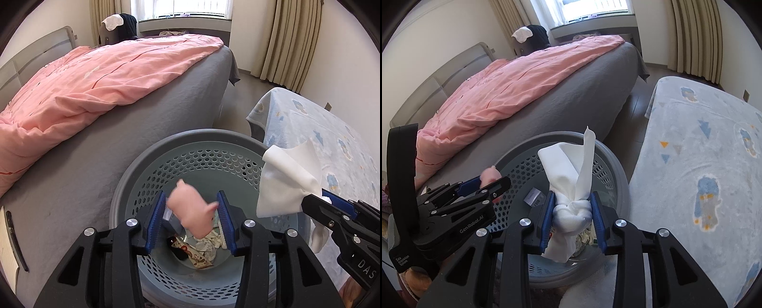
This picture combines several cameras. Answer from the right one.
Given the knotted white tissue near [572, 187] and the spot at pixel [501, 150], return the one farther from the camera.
spot at pixel [501, 150]
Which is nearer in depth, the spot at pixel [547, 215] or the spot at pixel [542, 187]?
spot at pixel [547, 215]
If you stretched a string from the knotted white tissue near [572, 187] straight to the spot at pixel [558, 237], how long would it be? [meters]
0.044
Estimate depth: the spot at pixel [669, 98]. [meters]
0.280
